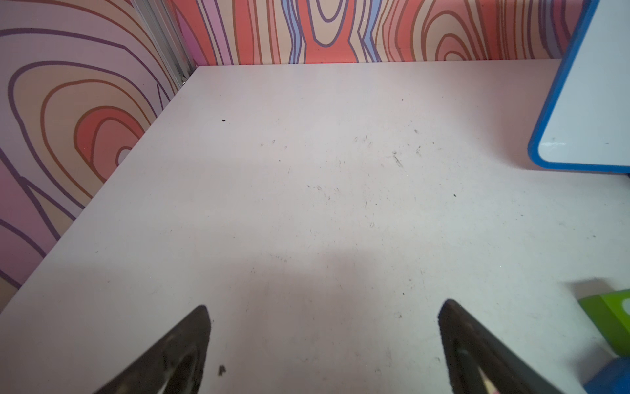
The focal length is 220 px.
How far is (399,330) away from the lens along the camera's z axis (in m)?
0.140

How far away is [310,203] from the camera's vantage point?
0.658 ft

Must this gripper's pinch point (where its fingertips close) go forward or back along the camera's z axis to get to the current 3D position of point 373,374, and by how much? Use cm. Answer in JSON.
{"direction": "forward", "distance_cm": 3.3}

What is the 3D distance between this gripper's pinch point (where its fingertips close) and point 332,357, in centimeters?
5.9

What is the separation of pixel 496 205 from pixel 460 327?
0.156m

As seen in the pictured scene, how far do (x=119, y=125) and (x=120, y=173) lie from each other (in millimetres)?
119

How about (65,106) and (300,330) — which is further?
(65,106)

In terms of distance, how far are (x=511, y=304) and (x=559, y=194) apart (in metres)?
0.116

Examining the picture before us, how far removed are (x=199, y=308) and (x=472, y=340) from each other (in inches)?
4.01

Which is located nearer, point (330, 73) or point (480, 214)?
point (480, 214)

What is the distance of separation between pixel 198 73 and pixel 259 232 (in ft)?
1.033

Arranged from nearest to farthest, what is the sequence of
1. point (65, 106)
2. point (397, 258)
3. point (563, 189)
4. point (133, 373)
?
point (133, 373) → point (397, 258) → point (563, 189) → point (65, 106)

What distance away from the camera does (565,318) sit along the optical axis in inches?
5.46

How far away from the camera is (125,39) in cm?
31.4

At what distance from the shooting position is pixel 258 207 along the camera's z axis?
20.2 centimetres

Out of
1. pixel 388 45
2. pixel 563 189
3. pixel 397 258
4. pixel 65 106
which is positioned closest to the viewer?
pixel 397 258

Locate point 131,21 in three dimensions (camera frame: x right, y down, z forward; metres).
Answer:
(-0.269, -0.235, 0.321)

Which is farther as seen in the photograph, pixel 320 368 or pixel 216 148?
pixel 216 148

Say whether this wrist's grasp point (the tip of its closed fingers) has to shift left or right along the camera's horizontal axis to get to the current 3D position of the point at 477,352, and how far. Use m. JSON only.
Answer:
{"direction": "right", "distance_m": 0.050}

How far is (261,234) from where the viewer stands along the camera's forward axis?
0.186 metres

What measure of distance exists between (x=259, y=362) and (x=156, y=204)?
0.544ft

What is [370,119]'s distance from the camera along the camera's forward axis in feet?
0.879

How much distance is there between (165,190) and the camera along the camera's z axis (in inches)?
8.70

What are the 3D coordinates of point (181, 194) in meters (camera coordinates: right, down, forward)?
(-0.132, 0.001, 0.217)

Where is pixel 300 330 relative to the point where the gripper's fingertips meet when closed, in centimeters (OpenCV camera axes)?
(-1.0, 3.3, 4.8)

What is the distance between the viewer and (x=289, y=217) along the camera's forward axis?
0.194 m

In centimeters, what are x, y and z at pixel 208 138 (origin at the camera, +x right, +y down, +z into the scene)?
(-12.9, -6.2, 26.5)
